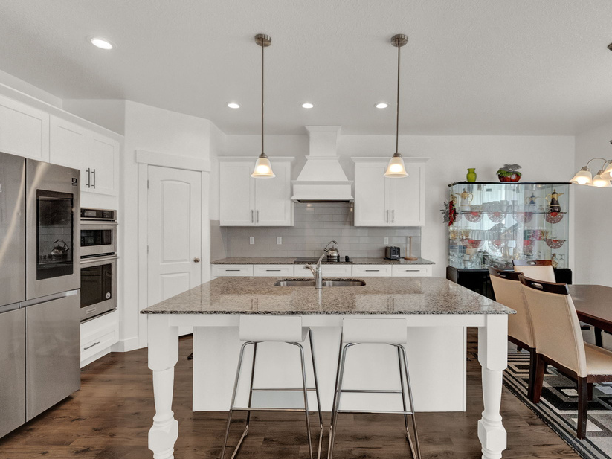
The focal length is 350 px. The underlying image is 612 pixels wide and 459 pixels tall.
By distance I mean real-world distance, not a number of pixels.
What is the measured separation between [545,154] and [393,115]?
250cm

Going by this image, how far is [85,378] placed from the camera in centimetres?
314

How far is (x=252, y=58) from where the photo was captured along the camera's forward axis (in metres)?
2.76

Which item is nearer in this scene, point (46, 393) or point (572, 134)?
point (46, 393)

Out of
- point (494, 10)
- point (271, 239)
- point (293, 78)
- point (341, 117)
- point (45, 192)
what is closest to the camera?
point (494, 10)

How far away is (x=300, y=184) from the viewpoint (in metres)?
4.41

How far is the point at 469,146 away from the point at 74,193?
4.63m

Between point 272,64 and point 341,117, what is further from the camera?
point 341,117

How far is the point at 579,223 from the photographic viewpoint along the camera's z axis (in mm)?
4612

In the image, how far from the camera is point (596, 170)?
4.36 meters

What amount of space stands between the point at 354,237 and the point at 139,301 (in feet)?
8.96

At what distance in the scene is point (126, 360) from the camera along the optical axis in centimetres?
353

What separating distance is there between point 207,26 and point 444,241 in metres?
3.91

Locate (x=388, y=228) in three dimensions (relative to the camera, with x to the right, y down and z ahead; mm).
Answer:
(1176, -22, 4856)

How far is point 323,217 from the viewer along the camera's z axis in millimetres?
4931

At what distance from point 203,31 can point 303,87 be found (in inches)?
44.0

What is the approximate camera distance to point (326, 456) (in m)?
1.95

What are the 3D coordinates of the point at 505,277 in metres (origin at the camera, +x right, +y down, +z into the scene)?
(1.56, 0.37, 2.61)

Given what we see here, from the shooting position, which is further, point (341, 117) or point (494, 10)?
point (341, 117)

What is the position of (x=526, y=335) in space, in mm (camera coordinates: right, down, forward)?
(1652, 793, 2494)

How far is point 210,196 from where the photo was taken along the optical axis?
4467mm

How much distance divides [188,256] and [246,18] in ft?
9.06

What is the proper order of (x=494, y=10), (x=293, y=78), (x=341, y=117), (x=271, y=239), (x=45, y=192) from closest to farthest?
1. (x=494, y=10)
2. (x=45, y=192)
3. (x=293, y=78)
4. (x=341, y=117)
5. (x=271, y=239)
